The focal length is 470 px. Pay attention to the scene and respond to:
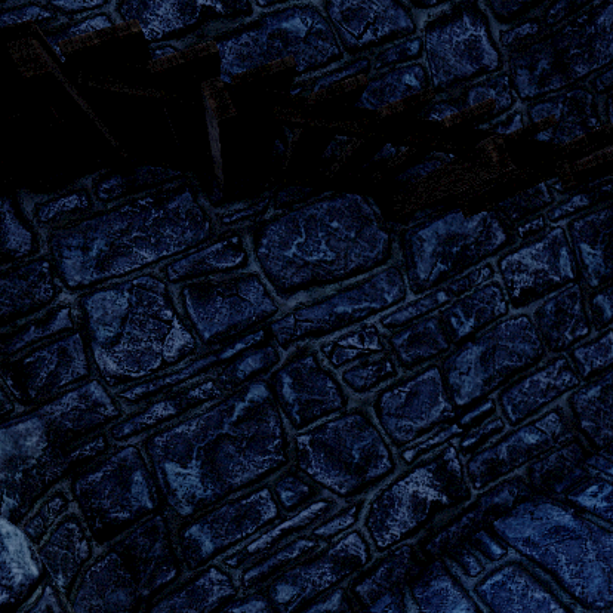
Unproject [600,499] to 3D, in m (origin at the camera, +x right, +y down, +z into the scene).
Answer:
(2.83, 1.86, 4.33)

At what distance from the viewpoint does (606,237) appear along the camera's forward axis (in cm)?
483

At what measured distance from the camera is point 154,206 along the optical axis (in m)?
4.21

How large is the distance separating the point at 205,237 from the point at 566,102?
13.0 feet

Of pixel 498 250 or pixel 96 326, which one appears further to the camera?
pixel 498 250

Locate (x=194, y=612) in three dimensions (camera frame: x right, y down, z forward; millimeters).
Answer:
(-940, 2653, 4370)

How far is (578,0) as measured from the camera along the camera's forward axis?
423 centimetres

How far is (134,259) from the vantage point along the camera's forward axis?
4203mm

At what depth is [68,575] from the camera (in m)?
3.62

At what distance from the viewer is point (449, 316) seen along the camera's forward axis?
463 cm

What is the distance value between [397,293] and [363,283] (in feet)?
1.18

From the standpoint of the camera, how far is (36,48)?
224 cm

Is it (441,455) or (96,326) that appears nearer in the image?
(96,326)

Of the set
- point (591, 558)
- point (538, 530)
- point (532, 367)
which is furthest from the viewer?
point (532, 367)

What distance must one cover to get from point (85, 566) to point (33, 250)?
8.12 feet

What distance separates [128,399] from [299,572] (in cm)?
222

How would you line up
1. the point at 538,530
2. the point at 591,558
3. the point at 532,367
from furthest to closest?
the point at 532,367 > the point at 538,530 > the point at 591,558

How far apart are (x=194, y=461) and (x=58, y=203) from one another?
244 cm

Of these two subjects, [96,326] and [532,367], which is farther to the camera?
[532,367]

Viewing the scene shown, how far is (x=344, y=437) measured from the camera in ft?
14.8

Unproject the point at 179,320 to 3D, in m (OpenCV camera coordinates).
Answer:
(-1.07, 0.11, 4.27)

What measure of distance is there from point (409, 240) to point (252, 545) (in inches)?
125

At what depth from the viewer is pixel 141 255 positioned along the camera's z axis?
4.21 meters
